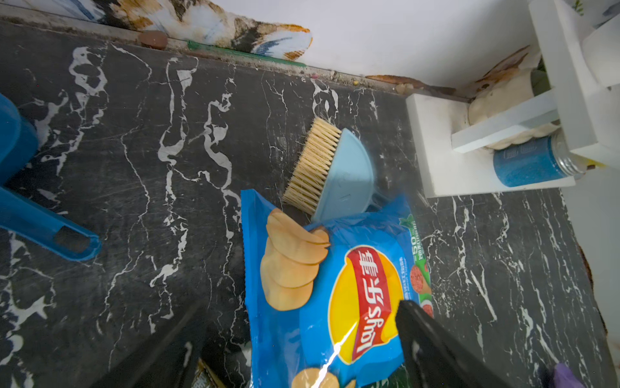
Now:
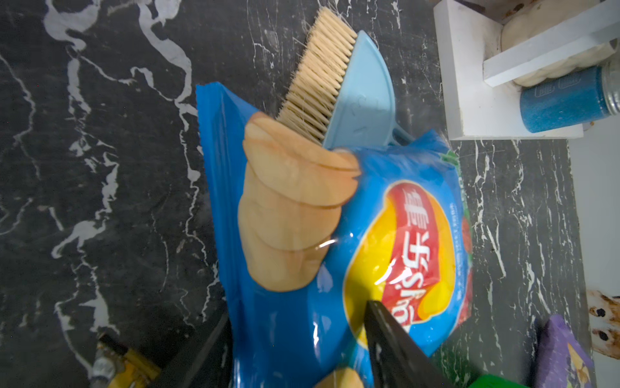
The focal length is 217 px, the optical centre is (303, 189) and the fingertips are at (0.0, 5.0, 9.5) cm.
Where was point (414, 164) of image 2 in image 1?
[372, 231]
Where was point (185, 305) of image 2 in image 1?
[220, 323]
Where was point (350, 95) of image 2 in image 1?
[337, 173]
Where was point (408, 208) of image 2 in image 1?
[362, 263]
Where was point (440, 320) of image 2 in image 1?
[396, 343]
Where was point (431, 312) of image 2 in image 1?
[389, 336]
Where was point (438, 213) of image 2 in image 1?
[386, 265]
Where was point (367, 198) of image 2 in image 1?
[334, 258]
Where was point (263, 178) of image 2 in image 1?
[276, 247]
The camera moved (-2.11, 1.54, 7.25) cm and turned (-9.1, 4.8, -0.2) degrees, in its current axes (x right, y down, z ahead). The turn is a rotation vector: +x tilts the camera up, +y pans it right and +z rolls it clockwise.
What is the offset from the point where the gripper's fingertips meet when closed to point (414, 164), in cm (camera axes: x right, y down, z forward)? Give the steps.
Match in image 1: (372, 231)
Lens distortion: small
Without the rotation = (372, 231) rotated by (9.1, -4.8, 0.2) degrees = (351, 196)
Parallax in x = 351 - 414 = -63 px
Pixels from centre = 351 - 303 = 48 px
Depth = (focal length * move right - pixels from centre * move ahead) / parallax = (217 * (-2.11) - 48 * 7.25) / (-63) = (-457.87 - 348) / (-63) = -805.87 / (-63) = 12.8 cm
Right of the camera = (x - centre x) * depth / focal length = (414 - 303) * 12.8 / 217 = 6.5 cm
Down from the camera = (y - centre y) * depth / focal length = (164 - 189) * 12.8 / 217 = -1.5 cm
From the fingertips = (right, down, depth) - fingertips = (6.5, -1.5, 12.8) - (0.0, 5.0, 9.5) = (6.5, -6.5, 3.3) cm
Between the fingers? no
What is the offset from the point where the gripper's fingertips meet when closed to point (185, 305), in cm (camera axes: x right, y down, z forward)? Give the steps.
Match in image 1: (220, 323)
Lens distortion: small, but non-square pixels can throw off triangulation
Depth ~ 12.6 cm
Right of the camera ~ -6.8 cm
Down from the camera ~ 6.3 cm
From the fingertips = (right, down, depth) - fingertips = (-6.8, 6.3, 12.6) - (0.0, 5.0, 9.5) = (-6.8, 1.3, 3.1) cm
Between the fingers? no
